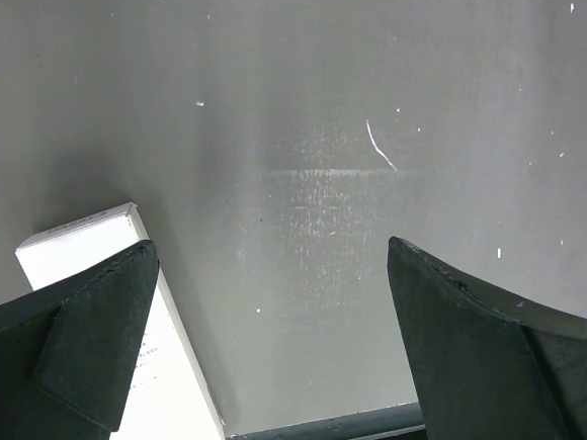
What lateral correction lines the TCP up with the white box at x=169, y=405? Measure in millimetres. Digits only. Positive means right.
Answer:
-56
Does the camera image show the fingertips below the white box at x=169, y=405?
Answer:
no
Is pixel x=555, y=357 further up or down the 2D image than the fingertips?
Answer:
down
